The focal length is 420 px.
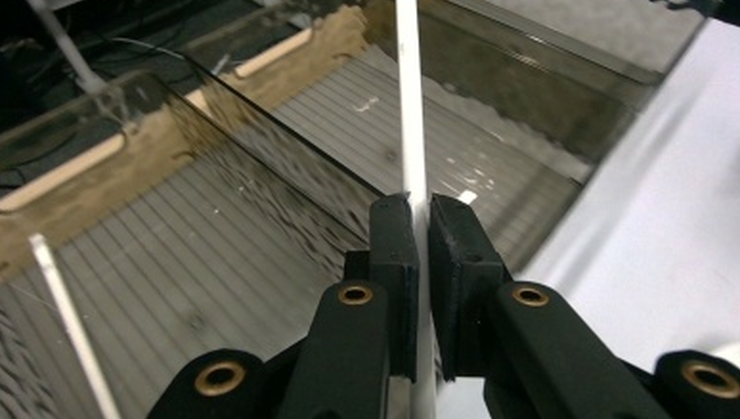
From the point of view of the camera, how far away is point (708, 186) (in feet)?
1.001

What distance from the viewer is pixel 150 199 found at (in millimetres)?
303

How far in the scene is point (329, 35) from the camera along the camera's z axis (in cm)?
37.3

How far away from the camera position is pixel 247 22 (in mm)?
310

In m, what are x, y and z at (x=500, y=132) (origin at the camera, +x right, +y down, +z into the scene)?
(0.105, -0.062, 0.332)

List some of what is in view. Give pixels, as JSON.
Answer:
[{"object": "white stick", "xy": [410, 117]}]

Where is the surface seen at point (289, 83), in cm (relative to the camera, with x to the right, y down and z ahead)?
(-7.0, -11.1, 36.4)

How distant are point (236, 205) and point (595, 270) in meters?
0.249

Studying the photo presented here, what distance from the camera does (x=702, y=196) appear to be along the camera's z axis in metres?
0.300

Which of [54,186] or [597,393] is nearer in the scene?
[597,393]

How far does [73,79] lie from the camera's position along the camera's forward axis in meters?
1.429

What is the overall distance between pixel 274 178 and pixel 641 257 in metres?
0.243

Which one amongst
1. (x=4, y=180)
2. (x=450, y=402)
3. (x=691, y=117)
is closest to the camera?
(x=450, y=402)

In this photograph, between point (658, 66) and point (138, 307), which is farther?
point (658, 66)

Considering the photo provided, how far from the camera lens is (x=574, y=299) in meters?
0.257

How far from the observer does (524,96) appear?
0.963ft

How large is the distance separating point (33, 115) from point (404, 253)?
154.0cm

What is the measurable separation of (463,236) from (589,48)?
41.0 centimetres
